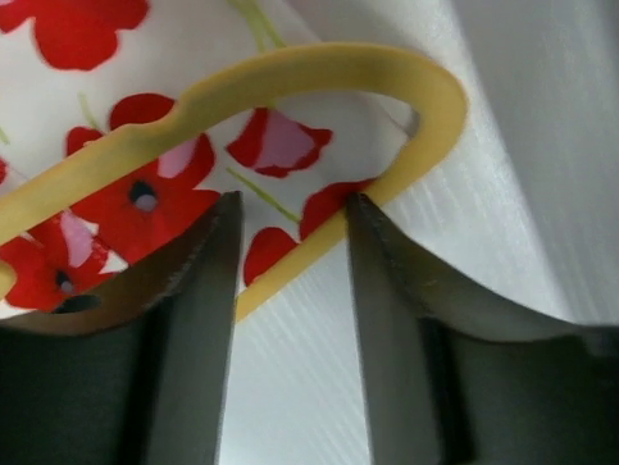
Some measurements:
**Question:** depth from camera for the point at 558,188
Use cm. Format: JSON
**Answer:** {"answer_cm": 15.3}

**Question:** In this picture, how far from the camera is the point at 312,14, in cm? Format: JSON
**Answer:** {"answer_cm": 13.8}

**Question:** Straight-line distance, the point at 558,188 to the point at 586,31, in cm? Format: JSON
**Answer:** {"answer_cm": 4.4}

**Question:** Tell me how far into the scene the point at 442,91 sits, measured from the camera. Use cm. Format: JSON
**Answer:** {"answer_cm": 13.9}

